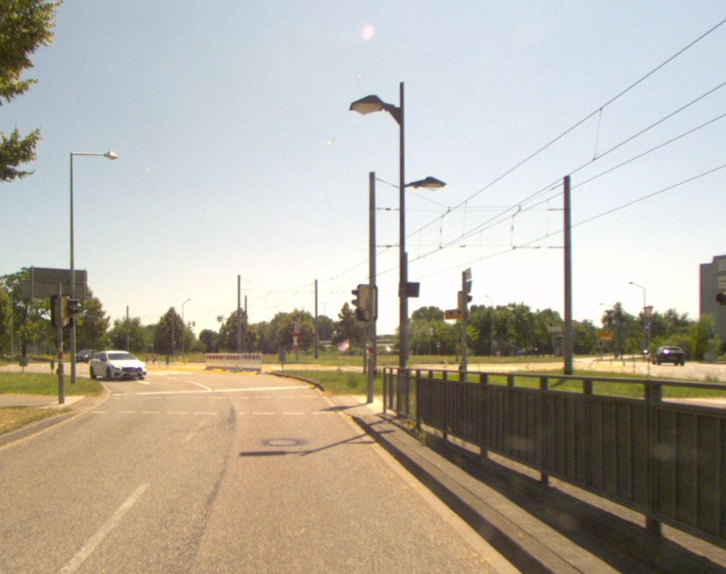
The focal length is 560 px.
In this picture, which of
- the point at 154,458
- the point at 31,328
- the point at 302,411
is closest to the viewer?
the point at 154,458

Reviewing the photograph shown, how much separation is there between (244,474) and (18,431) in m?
5.45

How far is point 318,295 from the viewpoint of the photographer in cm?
6075

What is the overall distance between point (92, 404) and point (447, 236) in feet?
50.3

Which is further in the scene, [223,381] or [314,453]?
[223,381]

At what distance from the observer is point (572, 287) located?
2517 cm

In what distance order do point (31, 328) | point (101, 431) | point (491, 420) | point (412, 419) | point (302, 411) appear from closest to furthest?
point (491, 420)
point (412, 419)
point (101, 431)
point (302, 411)
point (31, 328)

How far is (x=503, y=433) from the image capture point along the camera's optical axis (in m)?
5.92

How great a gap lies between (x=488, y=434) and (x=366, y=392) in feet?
35.5

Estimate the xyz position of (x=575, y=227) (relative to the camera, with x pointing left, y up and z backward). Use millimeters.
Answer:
(-8377, 2279, -25499)

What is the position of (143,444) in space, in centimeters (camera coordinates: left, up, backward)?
(383, -271, -898)

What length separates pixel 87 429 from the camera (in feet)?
34.6

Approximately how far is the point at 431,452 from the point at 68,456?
560 centimetres

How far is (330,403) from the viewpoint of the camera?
15222mm

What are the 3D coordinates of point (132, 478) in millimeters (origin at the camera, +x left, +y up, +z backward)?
(2979, -2441, -6594)

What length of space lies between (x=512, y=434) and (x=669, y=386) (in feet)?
56.0

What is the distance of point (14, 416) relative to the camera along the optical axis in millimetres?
11984

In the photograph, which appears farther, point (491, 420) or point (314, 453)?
point (314, 453)

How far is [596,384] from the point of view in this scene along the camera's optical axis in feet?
73.0

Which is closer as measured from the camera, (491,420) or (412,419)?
(491,420)

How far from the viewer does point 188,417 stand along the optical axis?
12531mm

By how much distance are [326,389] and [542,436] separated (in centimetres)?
1306

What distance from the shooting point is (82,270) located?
2131 cm
